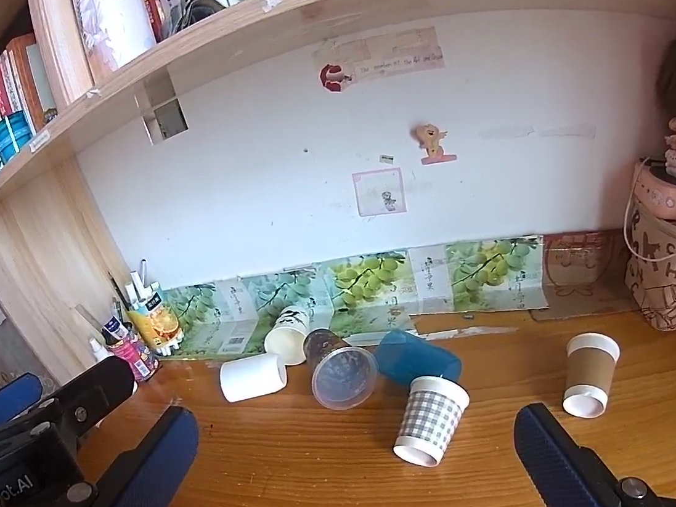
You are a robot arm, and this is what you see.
Q: If the printed cup at <435, 406> started tipping sideways toward the plain white paper cup at <257, 375>, which side of the printed cup at <435, 406>, right or left as the camera sees it, would need a brace? Format: JSON
A: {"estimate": "left"}
Q: In image terms, which way, left or right, should the gripper shift to go from the plain white paper cup at <257, 375> over to the printed cup at <435, 406>? Format: JSON
A: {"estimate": "right"}
